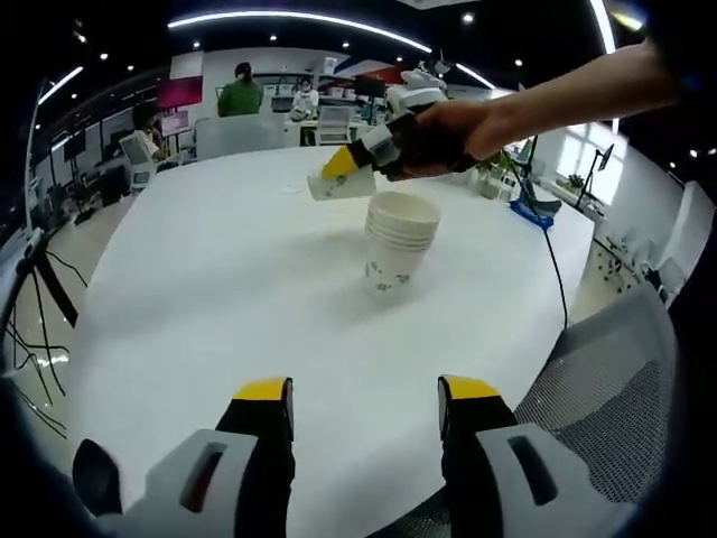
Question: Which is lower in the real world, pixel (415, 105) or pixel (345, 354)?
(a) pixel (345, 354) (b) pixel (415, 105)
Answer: (a)

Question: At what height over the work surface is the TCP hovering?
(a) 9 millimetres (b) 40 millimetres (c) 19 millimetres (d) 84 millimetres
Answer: (d)

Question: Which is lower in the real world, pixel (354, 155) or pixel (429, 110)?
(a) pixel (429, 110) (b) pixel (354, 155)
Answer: (b)

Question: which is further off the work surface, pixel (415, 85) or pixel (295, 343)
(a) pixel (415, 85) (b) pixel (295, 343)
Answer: (a)

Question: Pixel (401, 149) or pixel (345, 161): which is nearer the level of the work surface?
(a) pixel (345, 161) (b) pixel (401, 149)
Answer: (a)

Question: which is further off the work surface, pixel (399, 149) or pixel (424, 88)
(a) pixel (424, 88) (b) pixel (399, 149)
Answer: (a)

